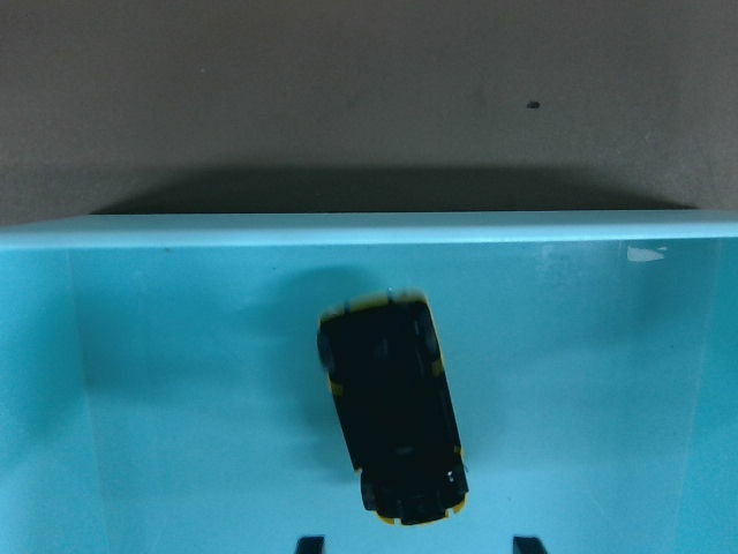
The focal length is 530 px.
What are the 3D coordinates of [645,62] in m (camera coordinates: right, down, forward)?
(0.123, -0.095, 0.238)

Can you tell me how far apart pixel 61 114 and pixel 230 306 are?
105 mm

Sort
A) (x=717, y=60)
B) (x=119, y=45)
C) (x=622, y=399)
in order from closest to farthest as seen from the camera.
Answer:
(x=119, y=45), (x=717, y=60), (x=622, y=399)

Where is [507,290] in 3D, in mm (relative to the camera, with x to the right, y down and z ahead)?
(66, 7, 255)

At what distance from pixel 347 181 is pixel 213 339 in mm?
95

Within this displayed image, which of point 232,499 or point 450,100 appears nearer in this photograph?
point 450,100

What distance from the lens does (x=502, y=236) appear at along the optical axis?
14.2cm

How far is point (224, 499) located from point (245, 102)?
189 millimetres

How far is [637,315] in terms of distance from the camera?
265 millimetres

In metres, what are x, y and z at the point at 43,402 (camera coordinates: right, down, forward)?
(-0.130, 0.051, 0.212)

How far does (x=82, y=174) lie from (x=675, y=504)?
0.342m

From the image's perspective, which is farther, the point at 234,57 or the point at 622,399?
the point at 622,399

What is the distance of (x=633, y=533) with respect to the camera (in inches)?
11.61

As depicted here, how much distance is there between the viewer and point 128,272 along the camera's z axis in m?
0.235

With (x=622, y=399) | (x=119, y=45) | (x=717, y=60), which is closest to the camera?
(x=119, y=45)

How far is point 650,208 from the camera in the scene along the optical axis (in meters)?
0.254

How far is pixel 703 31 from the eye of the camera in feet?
0.780

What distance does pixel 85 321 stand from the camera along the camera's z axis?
0.238m

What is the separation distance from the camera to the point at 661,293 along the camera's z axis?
0.864 feet

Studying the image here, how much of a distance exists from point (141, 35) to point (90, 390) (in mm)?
158

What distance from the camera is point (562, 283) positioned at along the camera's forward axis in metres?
0.257

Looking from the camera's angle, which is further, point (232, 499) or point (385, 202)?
point (232, 499)

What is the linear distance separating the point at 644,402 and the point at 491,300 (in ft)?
0.334
